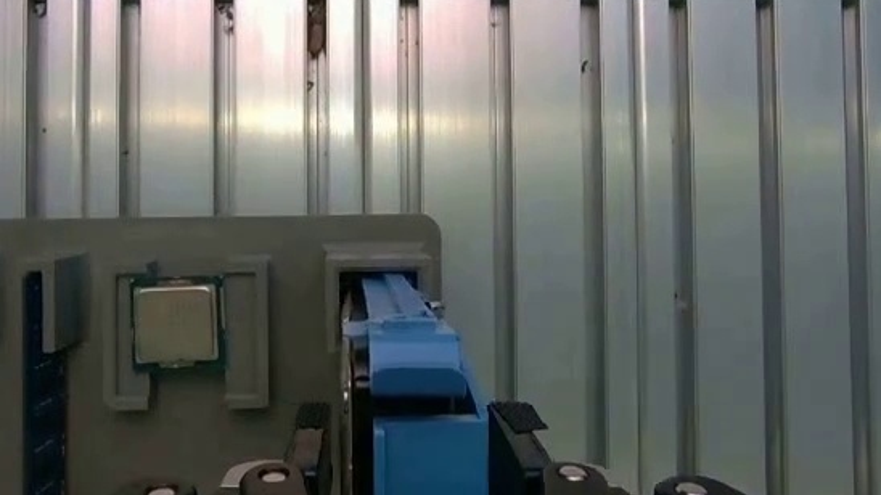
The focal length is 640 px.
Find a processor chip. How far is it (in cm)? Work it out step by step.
Position in the image: (174, 314)
Opposite edges: (134, 324), (219, 324)
Size in the image = 219 - 134 = 85 px
Physical size ≈ 3.3 cm
Depth = focal length · physical size / size in the image = 640 · 3.3 / 85 = 24.8 cm
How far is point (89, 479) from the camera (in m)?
0.257
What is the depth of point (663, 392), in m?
0.276
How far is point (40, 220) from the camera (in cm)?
26.1
